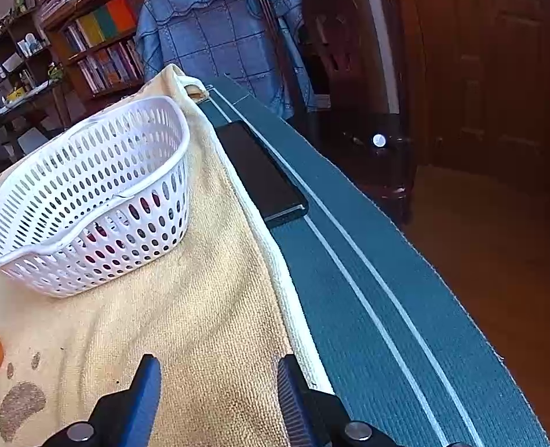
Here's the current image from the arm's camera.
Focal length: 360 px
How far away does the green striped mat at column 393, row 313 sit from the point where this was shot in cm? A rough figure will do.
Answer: Approximately 17 cm
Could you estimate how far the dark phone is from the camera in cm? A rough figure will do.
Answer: Approximately 27 cm
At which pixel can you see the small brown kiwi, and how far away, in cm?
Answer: Not in frame
